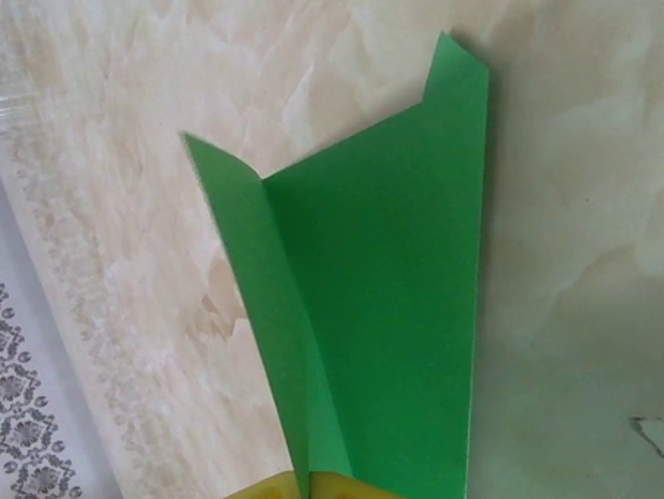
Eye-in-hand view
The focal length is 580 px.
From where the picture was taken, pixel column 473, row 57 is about 97 millimeters away.
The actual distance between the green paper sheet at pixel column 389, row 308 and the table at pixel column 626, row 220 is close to 52 millimeters.
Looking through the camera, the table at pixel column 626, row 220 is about 86 millimeters away.
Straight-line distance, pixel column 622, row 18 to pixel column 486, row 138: 28 millimeters.
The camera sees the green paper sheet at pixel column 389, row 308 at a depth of 124 millimeters.
